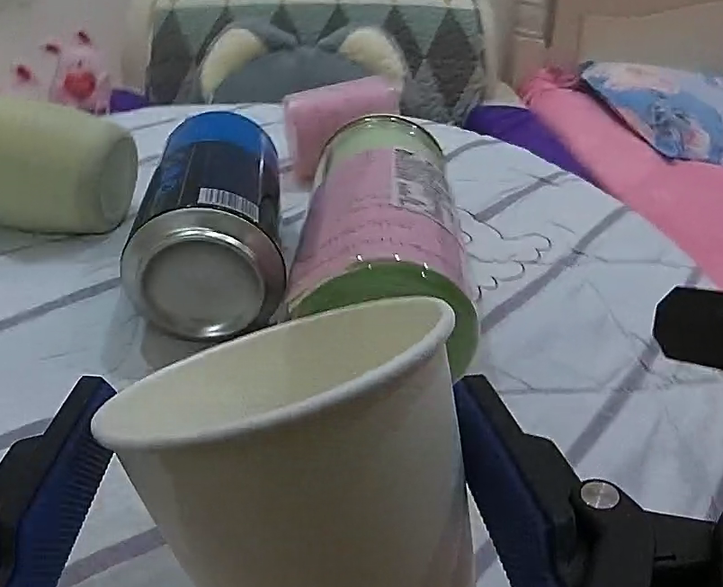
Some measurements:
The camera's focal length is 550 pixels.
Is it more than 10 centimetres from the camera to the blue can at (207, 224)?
Yes.
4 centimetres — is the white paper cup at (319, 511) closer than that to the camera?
No.
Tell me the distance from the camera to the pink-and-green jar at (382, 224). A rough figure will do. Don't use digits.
Eighteen centimetres.
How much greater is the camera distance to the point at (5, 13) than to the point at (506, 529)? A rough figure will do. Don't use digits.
Ninety-five centimetres.
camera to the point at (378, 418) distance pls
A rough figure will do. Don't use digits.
Eight centimetres.
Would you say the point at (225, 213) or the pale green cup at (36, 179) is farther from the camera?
The pale green cup at (36, 179).
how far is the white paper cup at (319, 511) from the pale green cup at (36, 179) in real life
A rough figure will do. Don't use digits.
Twenty-four centimetres.
